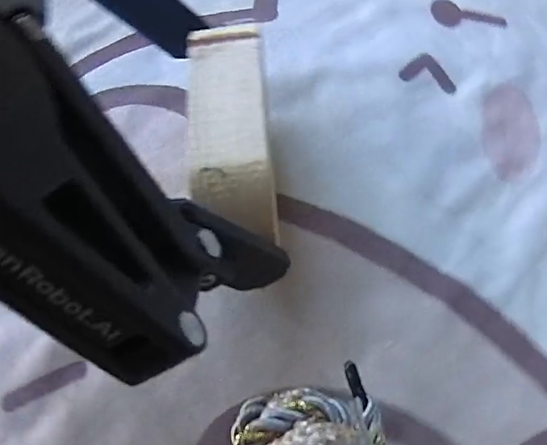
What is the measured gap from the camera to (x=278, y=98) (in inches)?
9.78

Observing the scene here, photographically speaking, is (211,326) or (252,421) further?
(211,326)

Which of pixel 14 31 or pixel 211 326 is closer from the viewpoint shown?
pixel 14 31

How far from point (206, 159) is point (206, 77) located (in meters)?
0.033

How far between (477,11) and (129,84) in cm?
16.5

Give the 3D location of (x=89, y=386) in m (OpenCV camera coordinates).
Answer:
(-0.065, 0.054, 0.195)

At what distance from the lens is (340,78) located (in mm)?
252

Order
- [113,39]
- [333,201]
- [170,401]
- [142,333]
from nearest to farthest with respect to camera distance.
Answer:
[142,333]
[170,401]
[333,201]
[113,39]

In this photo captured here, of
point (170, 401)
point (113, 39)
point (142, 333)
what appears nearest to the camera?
point (142, 333)

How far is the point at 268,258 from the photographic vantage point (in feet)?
0.548

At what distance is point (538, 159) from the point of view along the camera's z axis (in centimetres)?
23.1

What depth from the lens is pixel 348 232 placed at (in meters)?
0.217

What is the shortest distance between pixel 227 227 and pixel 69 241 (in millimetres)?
59

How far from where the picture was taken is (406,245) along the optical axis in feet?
0.702

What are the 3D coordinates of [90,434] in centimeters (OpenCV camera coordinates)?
(-6.3, 6.8, 18.7)

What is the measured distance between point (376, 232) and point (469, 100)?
78 millimetres

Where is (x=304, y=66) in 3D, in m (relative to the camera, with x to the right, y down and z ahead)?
(0.012, -0.069, 0.256)

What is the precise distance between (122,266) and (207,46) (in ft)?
0.352

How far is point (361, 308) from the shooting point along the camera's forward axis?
0.203 meters

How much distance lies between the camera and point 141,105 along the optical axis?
0.251m

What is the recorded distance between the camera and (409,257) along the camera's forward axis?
212 mm

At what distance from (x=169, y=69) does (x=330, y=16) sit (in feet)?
0.254

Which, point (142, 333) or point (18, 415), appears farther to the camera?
point (18, 415)
